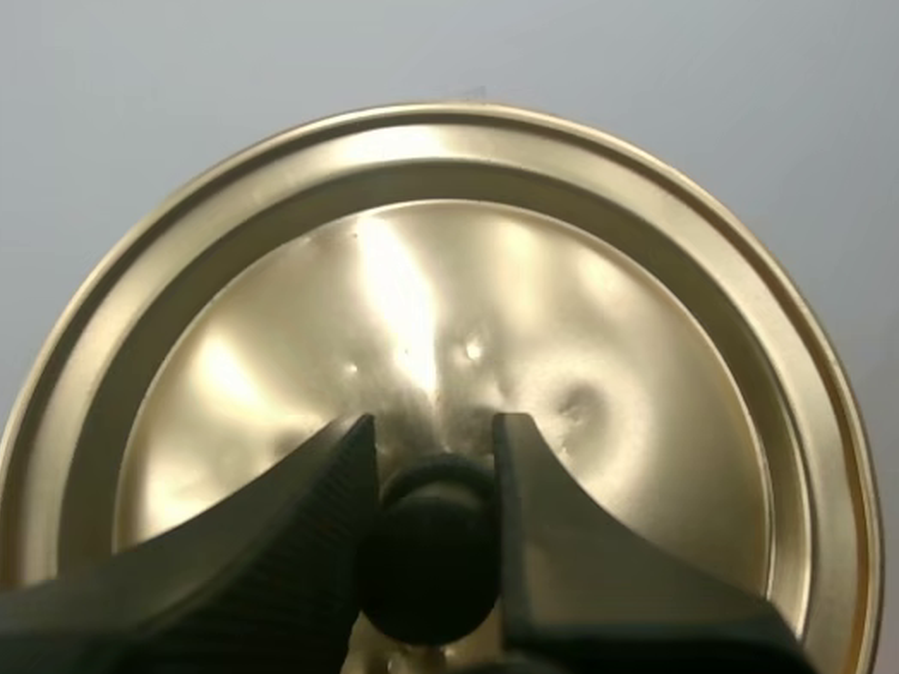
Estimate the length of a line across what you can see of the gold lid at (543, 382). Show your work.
Physical size ~ 16.1 cm
Opposite edges: (56, 330), (859, 417)
Size in the image = sqrt((859 - 56)**2 + (417 - 330)**2) = 808 px
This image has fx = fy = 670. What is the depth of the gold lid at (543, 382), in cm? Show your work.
Distance = focal length * physical size / size in the image = 670 * 16.1 / 808 = 13.4 cm
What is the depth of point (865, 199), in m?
0.428
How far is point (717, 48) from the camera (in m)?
0.386
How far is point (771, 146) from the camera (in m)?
0.406
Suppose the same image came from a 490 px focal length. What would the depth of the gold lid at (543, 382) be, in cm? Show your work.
Distance = focal length * physical size / size in the image = 490 * 16.1 / 808 = 9.8 cm
